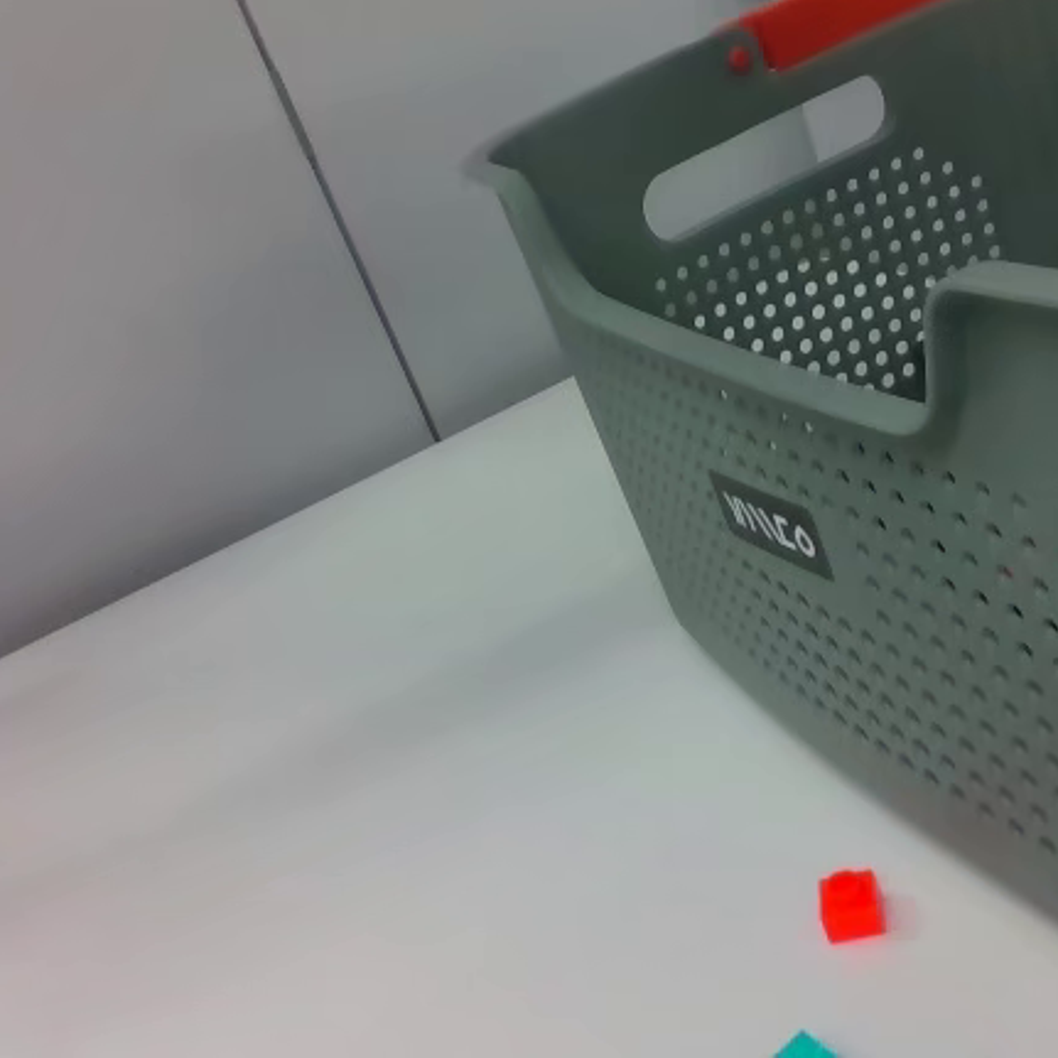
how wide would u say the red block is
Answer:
1.7 centimetres
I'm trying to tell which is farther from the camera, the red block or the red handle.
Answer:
the red handle
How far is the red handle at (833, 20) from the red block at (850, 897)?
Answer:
32.0 centimetres
